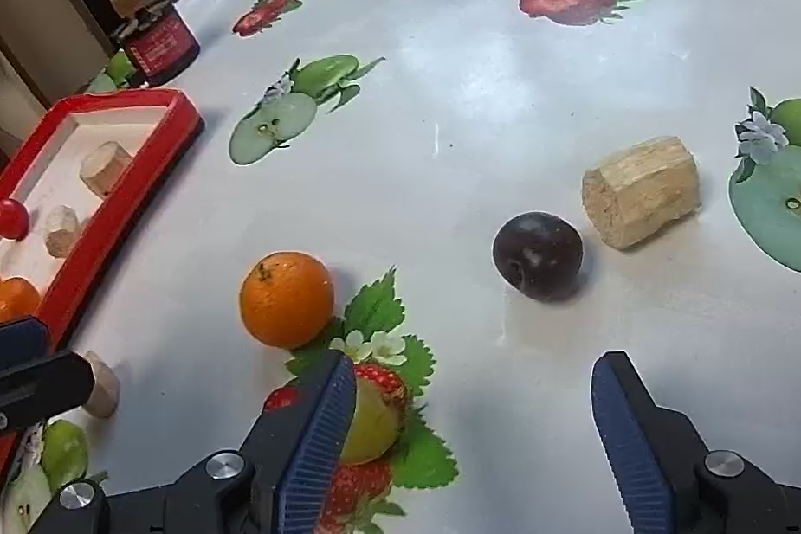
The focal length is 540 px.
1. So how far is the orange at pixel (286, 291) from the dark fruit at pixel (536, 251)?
8.3 cm
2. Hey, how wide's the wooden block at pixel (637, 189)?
2.8 cm
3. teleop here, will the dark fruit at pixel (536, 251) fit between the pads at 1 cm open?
No
